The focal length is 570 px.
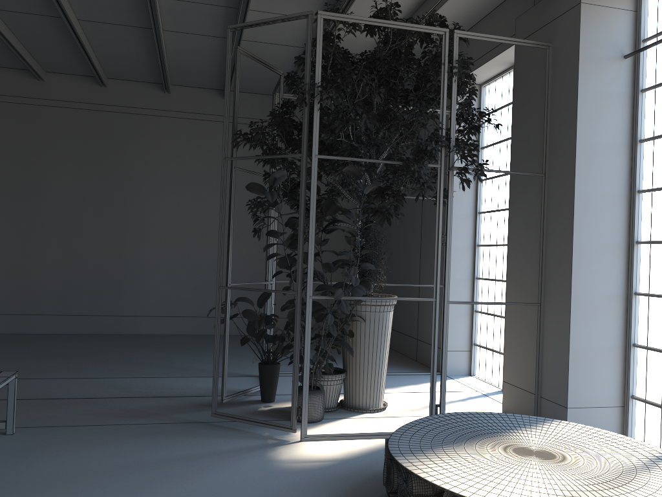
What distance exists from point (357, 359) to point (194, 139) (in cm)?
606

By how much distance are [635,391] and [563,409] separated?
0.61 meters

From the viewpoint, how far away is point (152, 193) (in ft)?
32.4

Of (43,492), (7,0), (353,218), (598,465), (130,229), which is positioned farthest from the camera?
(130,229)

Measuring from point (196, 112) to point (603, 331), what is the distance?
302 inches

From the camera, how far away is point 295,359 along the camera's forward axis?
14.9ft

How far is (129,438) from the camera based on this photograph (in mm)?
4422

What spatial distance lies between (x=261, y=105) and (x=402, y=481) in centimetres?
831

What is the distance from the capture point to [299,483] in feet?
12.1

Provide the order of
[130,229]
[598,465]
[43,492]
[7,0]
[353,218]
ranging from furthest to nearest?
[130,229] > [7,0] > [353,218] > [43,492] > [598,465]

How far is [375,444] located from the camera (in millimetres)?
4513

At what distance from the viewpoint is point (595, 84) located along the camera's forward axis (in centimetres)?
471

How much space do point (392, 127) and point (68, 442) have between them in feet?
12.2

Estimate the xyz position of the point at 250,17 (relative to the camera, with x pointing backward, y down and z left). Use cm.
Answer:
(-698, -281, 98)

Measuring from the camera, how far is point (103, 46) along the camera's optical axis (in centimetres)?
819

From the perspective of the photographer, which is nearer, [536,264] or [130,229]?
[536,264]

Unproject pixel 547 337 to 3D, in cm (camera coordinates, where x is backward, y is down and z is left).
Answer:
(-492, 76, -186)

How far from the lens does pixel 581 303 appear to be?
15.3 feet

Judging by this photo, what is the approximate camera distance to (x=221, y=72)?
914cm

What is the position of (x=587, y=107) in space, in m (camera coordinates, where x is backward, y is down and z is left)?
(-4.69, -1.16, -2.10)

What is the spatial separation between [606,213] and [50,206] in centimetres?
840

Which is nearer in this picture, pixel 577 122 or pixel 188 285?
pixel 577 122

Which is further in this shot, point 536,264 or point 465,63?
point 536,264
